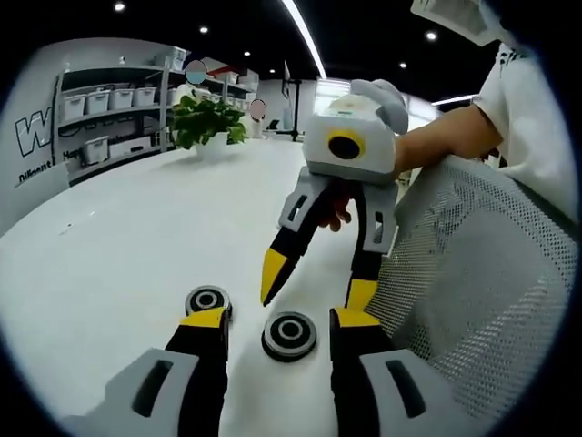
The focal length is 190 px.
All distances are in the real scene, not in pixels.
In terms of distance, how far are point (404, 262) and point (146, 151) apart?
2544 millimetres

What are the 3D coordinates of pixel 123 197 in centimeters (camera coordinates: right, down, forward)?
(-44.2, -6.9, 37.9)

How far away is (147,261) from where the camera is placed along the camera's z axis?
0.203 metres

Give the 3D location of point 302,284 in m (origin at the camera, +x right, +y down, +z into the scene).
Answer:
(0.018, 0.069, 0.206)

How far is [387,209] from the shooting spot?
0.471ft

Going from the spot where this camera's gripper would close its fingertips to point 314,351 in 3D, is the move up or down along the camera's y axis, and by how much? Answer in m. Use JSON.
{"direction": "down", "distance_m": 0.050}

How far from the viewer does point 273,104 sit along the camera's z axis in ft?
15.770

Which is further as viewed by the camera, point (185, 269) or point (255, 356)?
point (185, 269)

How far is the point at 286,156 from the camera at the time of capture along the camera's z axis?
965 mm

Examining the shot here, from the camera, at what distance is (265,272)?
16.1cm

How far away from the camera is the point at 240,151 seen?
102.0 centimetres

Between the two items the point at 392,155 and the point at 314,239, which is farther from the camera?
the point at 314,239

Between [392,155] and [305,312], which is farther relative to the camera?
[305,312]

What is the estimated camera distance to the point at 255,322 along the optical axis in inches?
6.19

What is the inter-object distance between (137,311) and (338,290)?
0.219 metres

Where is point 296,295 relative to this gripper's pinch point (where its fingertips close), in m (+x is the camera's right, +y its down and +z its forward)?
(0.007, 0.018, 0.076)

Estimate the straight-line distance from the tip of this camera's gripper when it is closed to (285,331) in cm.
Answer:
3.3

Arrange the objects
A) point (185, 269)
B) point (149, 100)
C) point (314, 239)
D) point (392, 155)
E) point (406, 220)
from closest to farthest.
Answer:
point (392, 155) < point (185, 269) < point (406, 220) < point (314, 239) < point (149, 100)

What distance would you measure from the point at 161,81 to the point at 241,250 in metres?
2.815

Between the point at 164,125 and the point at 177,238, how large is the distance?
94.73 inches

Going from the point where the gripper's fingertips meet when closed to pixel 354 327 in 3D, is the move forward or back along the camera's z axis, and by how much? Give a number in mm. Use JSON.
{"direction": "back", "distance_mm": 33}

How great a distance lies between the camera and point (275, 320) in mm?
144

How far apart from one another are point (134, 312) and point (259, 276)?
150 mm

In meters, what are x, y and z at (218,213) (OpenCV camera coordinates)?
(-0.124, -0.017, 0.338)

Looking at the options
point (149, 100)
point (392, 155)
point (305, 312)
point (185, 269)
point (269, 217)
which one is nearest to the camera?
point (392, 155)

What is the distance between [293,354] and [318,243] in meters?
0.181

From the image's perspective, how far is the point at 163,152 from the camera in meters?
1.998
